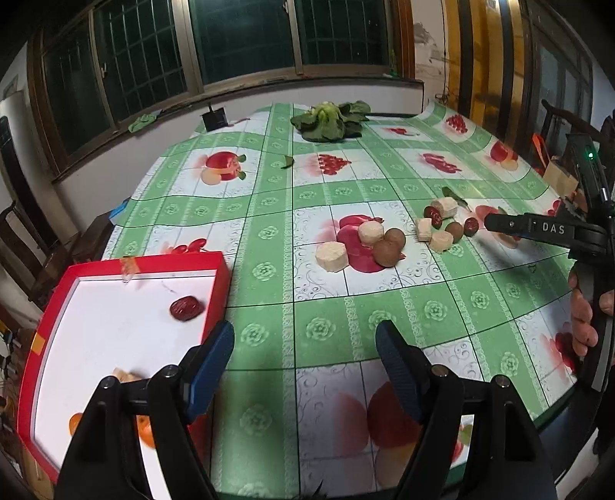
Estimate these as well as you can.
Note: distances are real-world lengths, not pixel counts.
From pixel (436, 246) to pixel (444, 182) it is 6.7 inches.
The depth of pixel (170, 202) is 12.1 inches.
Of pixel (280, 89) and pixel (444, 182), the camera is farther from pixel (280, 89).
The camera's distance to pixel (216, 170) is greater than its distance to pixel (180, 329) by 7.1 inches.
